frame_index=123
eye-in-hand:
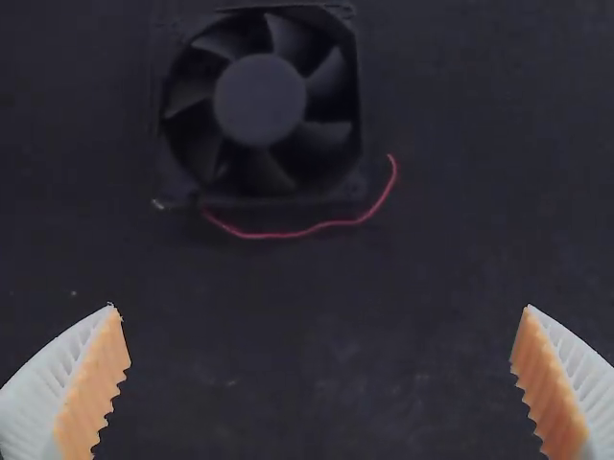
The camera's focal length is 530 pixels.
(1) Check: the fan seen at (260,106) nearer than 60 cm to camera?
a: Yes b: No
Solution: a
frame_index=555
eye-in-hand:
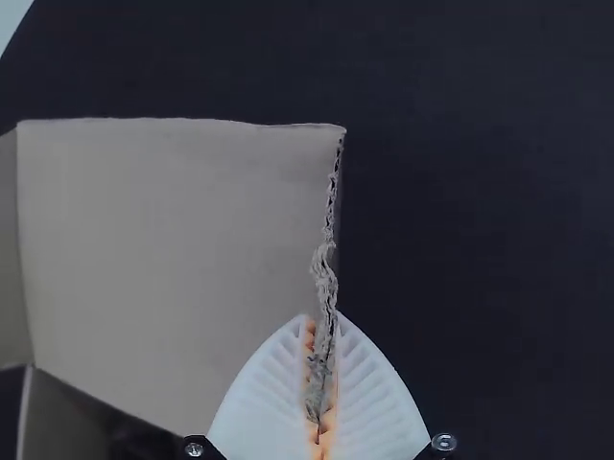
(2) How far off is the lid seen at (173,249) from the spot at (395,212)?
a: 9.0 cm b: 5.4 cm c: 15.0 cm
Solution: c
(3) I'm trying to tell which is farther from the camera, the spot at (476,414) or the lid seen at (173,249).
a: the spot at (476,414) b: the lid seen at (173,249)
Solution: a
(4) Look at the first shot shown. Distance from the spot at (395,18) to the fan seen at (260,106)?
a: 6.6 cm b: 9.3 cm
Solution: b
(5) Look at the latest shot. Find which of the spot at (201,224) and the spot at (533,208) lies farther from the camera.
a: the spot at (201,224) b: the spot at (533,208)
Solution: b
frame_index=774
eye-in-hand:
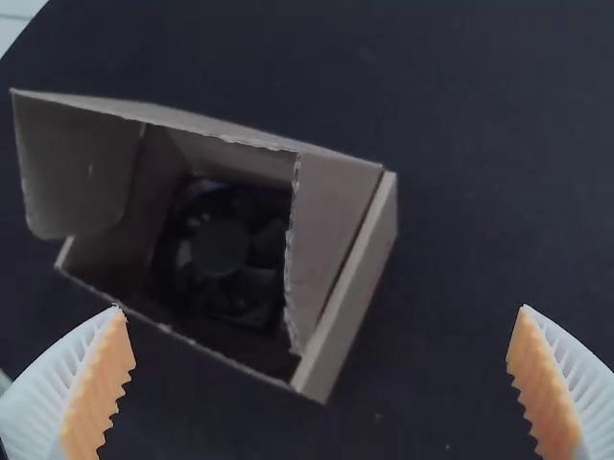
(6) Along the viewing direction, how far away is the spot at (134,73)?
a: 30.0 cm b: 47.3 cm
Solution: b
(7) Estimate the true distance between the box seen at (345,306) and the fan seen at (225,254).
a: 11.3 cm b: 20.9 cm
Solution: a
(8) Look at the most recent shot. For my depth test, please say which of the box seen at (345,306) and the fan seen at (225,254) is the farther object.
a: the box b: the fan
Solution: b
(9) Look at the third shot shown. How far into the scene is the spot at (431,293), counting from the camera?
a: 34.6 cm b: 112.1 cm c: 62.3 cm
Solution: a
